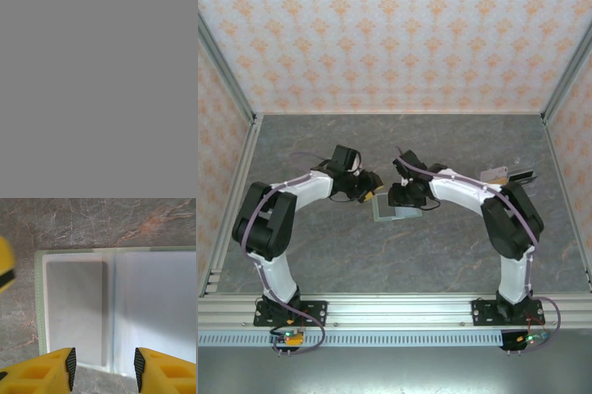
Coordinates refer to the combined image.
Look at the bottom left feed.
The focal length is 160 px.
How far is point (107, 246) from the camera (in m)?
0.124
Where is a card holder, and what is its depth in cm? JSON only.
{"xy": [156, 304], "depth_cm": 11.2}
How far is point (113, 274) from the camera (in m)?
0.124
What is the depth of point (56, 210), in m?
0.134
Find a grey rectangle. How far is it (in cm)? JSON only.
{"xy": [74, 308], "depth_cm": 14.0}
